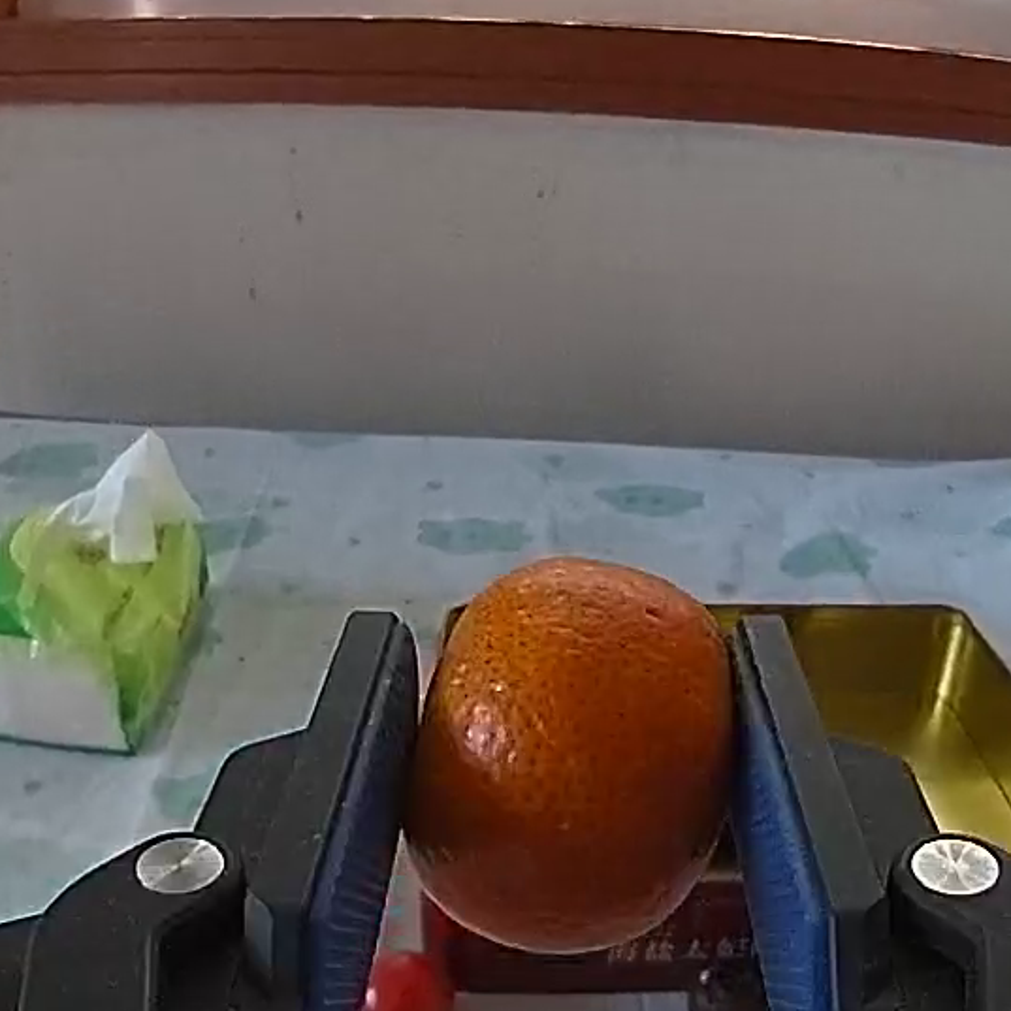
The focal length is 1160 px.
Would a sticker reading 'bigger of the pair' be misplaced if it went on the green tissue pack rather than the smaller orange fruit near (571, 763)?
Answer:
No
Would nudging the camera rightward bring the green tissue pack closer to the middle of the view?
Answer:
No
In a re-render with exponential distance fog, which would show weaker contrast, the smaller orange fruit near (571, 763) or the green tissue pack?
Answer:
The green tissue pack
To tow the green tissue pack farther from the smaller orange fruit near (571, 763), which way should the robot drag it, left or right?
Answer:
Left
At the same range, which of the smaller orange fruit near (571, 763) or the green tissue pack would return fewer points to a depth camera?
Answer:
The smaller orange fruit
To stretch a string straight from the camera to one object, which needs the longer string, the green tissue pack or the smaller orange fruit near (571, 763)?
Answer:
The green tissue pack
